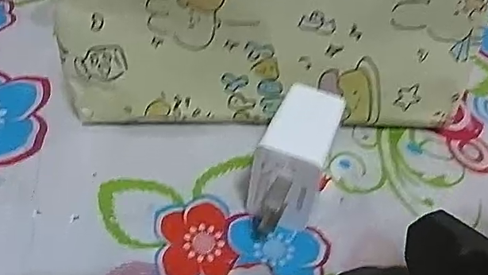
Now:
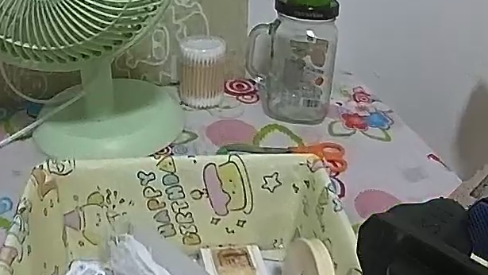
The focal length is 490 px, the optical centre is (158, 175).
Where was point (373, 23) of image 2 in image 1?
out of view
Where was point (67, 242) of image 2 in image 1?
out of view
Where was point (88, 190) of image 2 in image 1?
out of view
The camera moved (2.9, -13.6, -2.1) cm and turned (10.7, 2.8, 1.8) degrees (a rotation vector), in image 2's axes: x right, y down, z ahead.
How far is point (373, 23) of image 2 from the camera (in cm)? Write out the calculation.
Same point in image 1: out of view, so can't triangulate
Depth ~ 65.2 cm
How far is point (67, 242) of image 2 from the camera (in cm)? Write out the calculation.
Same point in image 1: out of view, so can't triangulate
Depth ~ 35.5 cm
